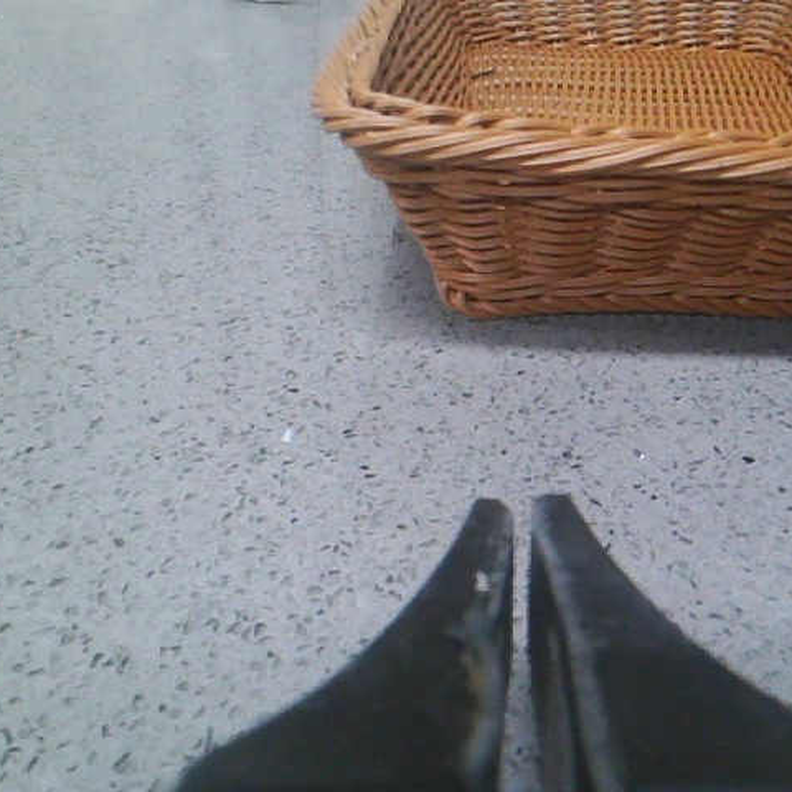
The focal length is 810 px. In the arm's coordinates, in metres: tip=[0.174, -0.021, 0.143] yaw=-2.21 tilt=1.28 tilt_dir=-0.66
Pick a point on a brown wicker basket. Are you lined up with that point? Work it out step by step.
Brown wicker basket: at (702, 215)
Spot straight below the gripper: (493, 748)
Offset right in the image ≈ 0.043 m
Offset up in the image ≈ 0.106 m
Image right, in the arm's axes = (cos(yaw), sin(yaw)) = (cos(-2.21), sin(-2.21)) = (-0.597, -0.803)
Image up, in the arm's axes = (-sin(yaw), cos(yaw)) = (0.803, -0.597)
Move = offset right × image right + offset up × image up = 0.043 × (-0.597, -0.803) + 0.106 × (0.803, -0.597) = (0.059, -0.098) m
Target = tip + move = (0.174, -0.021) + (0.059, -0.098) = (0.233, -0.119) m
Distance to move = √(0.059² + (-0.098)²) = 0.114 m
Lined up (within 0.02 m)? 0.114 ≥ 0.02, so no
